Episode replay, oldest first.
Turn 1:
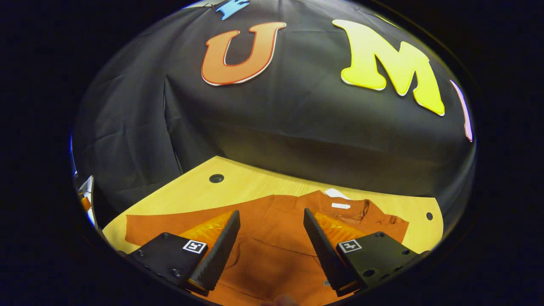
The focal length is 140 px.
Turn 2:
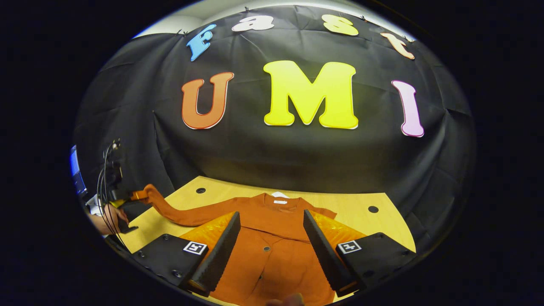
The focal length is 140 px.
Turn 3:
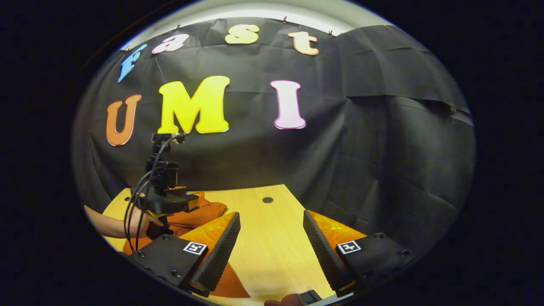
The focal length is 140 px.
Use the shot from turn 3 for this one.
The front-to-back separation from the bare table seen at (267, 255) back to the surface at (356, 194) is 16 inches.
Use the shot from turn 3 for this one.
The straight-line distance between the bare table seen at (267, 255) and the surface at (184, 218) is 14 inches.
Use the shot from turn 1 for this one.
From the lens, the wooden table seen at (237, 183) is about 17 inches away.
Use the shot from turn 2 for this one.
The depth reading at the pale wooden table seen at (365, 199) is 21 inches.
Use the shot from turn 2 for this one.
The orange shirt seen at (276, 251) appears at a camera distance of 12 inches.
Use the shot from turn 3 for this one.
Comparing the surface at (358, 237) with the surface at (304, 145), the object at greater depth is the surface at (304, 145).
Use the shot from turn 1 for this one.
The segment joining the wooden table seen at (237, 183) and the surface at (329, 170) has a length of 12 inches.
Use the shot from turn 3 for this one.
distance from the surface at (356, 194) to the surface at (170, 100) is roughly 48 inches
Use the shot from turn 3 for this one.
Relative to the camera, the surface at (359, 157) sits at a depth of 29 inches.
